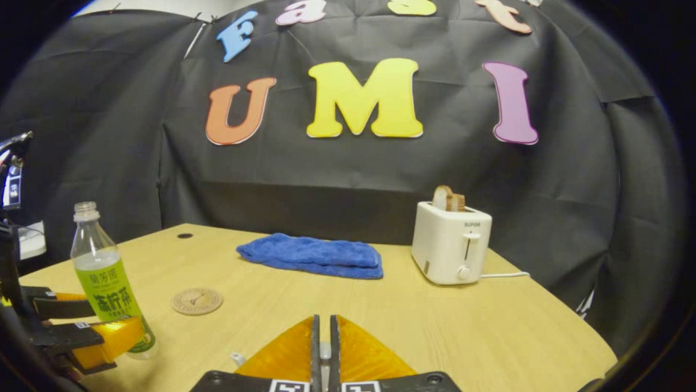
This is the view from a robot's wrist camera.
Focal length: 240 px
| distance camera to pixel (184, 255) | 487 mm |
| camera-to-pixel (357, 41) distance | 665 mm |
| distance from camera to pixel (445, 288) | 416 mm |
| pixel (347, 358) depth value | 84 mm |
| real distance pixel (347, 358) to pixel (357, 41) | 919 mm |
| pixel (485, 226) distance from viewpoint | 402 mm |
